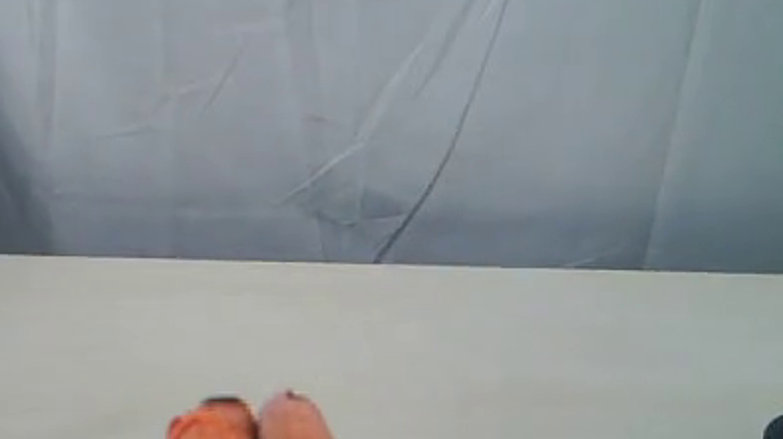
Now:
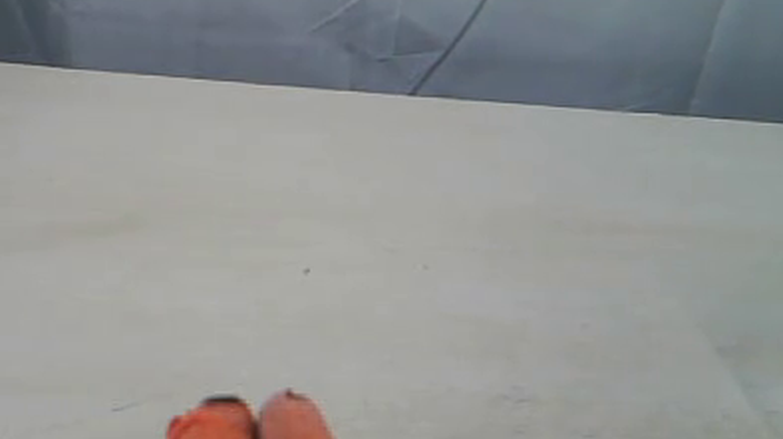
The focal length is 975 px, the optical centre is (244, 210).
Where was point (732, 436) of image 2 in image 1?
out of view
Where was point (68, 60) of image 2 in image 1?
[52, 246]
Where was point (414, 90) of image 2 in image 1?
[381, 255]
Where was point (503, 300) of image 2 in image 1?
out of view
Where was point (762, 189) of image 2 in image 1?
[715, 347]
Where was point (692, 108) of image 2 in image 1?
[649, 256]
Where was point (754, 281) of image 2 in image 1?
out of view
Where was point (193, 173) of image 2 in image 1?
[172, 367]
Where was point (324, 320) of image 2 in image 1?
out of view
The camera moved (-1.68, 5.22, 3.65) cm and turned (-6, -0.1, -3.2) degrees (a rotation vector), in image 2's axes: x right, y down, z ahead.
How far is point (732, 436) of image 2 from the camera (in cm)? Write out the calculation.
In image 1: out of view, so can't triangulate
Estimated depth ≈ 41.8 cm
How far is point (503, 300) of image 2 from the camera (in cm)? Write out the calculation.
In image 1: out of view, so can't triangulate
Estimated depth ≈ 49.0 cm
